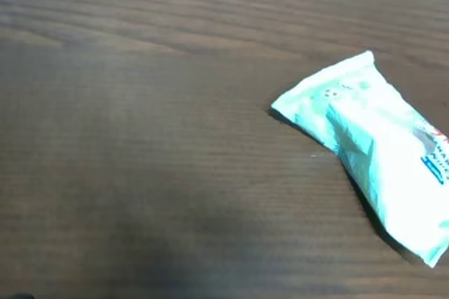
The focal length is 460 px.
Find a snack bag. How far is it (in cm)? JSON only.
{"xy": [421, 182], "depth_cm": 22.9}
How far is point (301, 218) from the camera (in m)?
0.24
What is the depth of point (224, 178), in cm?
24.4
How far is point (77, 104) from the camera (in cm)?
25.3
